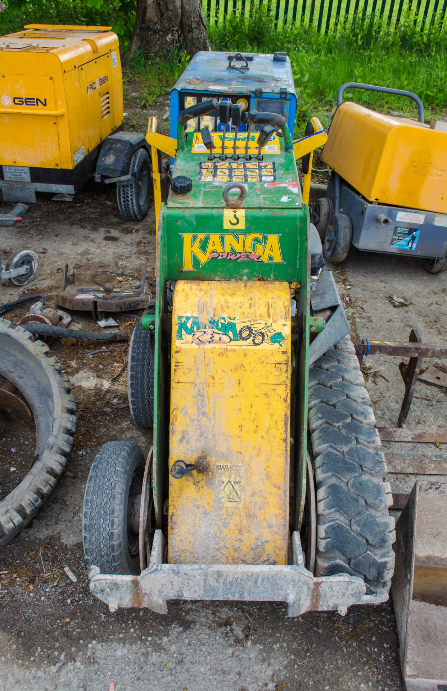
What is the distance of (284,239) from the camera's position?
106 inches

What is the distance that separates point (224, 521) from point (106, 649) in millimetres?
917

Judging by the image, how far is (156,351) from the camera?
8.14 ft

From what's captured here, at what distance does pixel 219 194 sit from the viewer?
9.16 ft

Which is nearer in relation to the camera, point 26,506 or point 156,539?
point 156,539

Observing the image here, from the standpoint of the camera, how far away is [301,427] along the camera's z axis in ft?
8.52

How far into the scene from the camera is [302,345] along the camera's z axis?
8.89 ft

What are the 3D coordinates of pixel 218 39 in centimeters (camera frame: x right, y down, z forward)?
(-10, -623, 1091)

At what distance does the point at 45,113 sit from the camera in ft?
18.7

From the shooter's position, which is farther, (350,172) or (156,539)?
(350,172)

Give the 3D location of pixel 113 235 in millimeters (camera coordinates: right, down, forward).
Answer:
(-1373, -1377, 6691)

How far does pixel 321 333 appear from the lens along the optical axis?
3275mm

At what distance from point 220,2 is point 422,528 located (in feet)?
52.0

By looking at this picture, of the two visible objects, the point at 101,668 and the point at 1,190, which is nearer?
the point at 101,668

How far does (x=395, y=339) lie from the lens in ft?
16.5

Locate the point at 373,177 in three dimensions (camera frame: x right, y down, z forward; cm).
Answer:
(151, -169, 541)

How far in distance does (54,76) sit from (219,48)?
6.48m

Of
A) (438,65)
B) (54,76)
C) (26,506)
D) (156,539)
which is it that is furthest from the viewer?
(438,65)

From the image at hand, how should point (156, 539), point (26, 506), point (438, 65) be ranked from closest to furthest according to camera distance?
1. point (156, 539)
2. point (26, 506)
3. point (438, 65)

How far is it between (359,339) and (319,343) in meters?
1.83

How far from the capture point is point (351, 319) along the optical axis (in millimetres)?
5332

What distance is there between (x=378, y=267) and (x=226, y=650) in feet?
15.7

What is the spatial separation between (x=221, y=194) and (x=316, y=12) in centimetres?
1222
